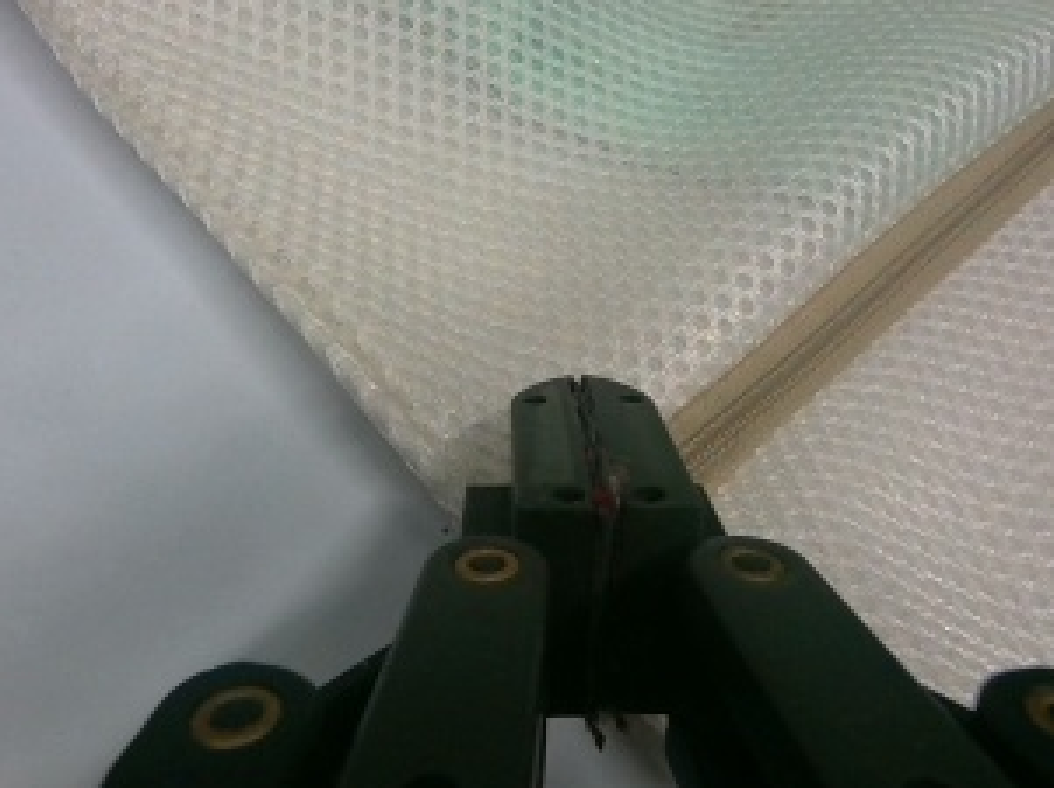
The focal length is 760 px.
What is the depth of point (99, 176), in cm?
12.9
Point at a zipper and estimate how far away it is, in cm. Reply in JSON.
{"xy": [919, 246], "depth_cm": 13.6}
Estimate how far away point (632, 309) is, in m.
0.12
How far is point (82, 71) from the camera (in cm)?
13.1
